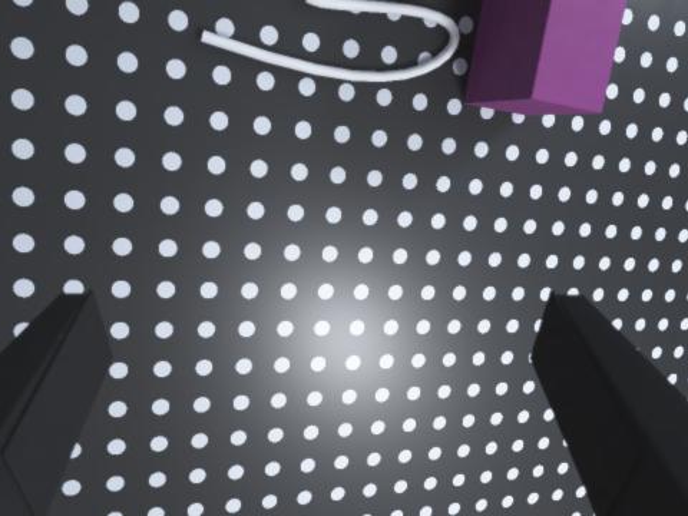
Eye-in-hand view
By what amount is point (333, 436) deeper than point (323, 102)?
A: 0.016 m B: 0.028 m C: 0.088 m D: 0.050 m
D
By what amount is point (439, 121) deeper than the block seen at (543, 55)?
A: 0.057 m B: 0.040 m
A
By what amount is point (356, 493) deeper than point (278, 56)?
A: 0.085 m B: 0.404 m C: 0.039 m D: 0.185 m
A
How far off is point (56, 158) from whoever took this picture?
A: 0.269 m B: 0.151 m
A
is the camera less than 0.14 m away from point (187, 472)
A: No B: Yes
A
